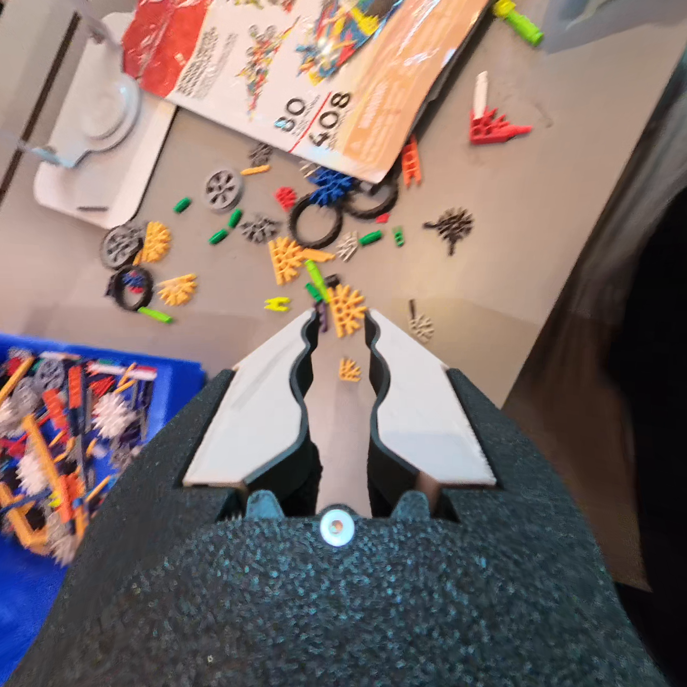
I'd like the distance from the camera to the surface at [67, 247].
0.310 meters
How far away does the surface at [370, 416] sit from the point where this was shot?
0.203 meters
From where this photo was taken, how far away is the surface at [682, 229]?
0.220 meters
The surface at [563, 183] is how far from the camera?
0.182 meters
